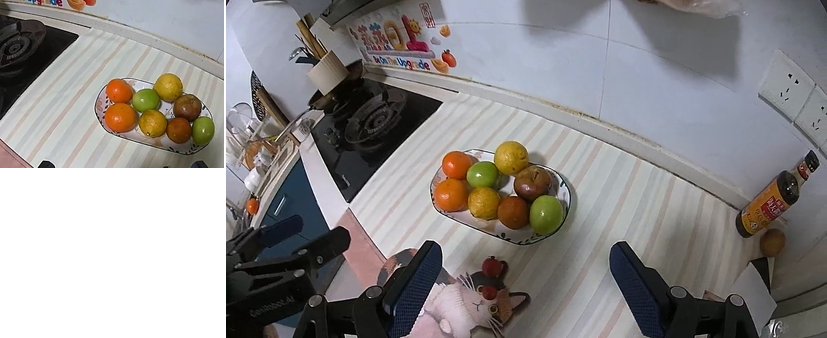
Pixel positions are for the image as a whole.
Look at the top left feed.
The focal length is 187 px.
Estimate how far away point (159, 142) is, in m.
0.389
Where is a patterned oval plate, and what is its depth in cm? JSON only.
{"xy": [184, 151], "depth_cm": 37.1}
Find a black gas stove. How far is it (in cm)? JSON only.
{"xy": [10, 55], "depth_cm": 49.6}
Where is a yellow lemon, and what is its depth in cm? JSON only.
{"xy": [168, 86], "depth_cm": 38.9}
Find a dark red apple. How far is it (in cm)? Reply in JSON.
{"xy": [187, 106], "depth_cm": 38.0}
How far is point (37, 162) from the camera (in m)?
0.369
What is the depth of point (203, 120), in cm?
36.0
